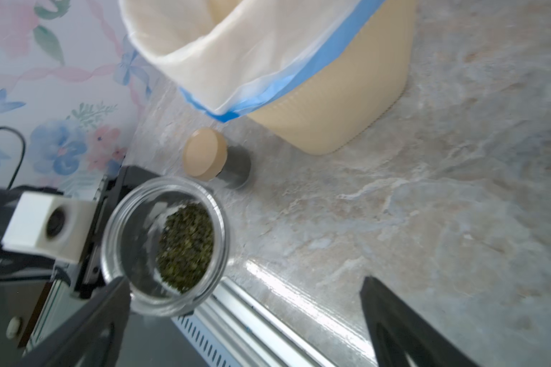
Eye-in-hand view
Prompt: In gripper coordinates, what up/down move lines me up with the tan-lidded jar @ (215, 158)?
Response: Down by 0.087 metres

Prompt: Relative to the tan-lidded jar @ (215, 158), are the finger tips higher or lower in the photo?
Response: Lower

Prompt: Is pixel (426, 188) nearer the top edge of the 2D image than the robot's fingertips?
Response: Yes

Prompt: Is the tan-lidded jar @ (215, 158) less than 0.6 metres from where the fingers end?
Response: Yes

